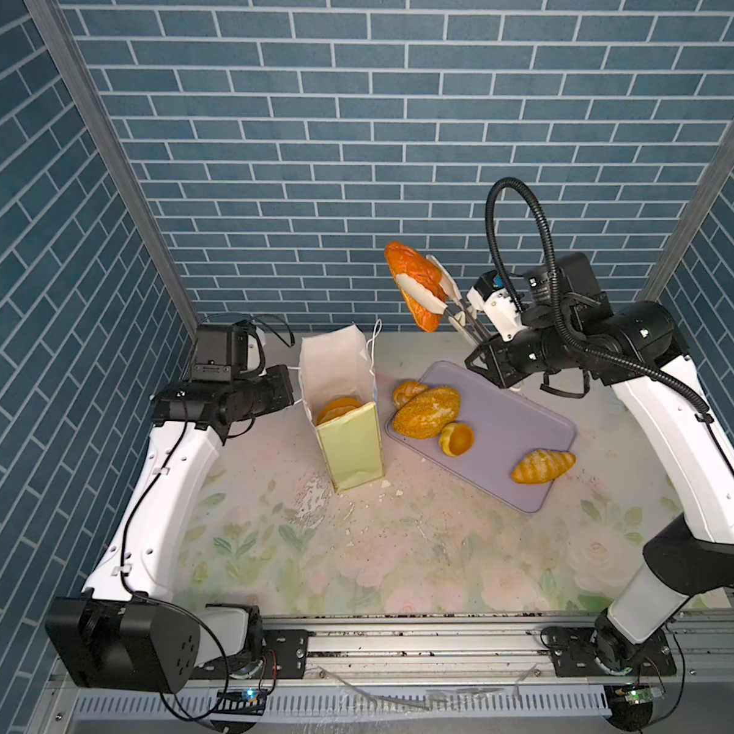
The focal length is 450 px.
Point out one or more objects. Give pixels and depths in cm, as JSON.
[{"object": "white green paper bag", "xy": [337, 364], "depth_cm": 93.2}, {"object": "small golden roll", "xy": [404, 393], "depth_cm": 104.3}]
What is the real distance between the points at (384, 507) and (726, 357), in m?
0.760
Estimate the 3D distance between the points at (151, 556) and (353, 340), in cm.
57.0
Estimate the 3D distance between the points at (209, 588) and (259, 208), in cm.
78.5
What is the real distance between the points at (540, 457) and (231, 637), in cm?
64.8
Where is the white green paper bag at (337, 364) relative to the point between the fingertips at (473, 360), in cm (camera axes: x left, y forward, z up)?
23.9, 24.7, 0.0
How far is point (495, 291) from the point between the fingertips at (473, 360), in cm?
13.5
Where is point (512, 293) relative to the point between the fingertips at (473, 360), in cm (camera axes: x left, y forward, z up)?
-3.1, -10.9, 8.3
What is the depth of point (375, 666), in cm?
74.1
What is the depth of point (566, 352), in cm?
51.1
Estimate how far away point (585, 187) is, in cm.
96.2
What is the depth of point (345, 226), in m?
1.039
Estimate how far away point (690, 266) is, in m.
1.034
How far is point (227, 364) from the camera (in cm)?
57.4
